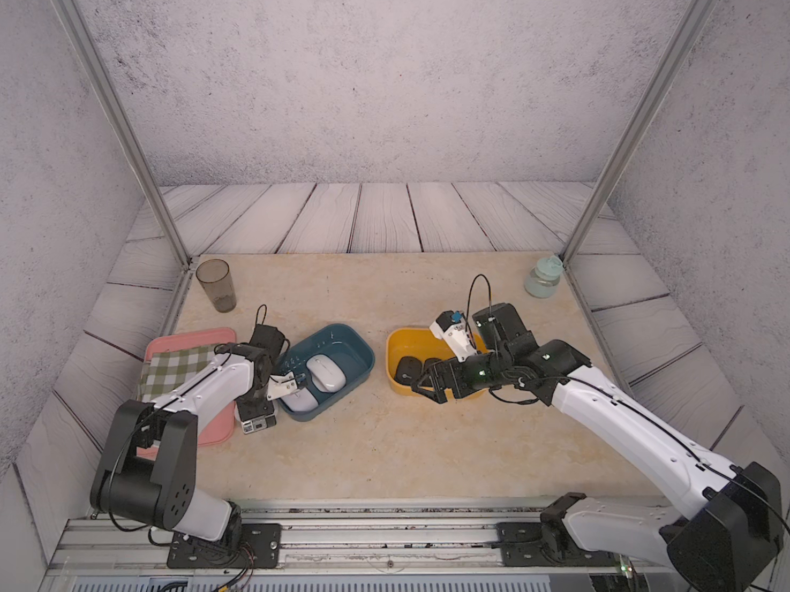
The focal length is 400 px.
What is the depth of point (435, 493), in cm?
81.3
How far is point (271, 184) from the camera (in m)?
1.092
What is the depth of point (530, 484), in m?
0.822
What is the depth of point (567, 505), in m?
0.660
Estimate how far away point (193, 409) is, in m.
0.489
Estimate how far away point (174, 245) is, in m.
1.205
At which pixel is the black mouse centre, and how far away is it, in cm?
(408, 369), 96.0 cm
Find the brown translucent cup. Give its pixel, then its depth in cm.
(213, 275), 102.5 cm
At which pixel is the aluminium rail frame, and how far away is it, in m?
(397, 547), 0.755 m
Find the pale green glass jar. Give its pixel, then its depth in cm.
(540, 282), 109.1 cm
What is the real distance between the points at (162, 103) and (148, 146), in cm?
12.5
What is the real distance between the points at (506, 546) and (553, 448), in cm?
23.4
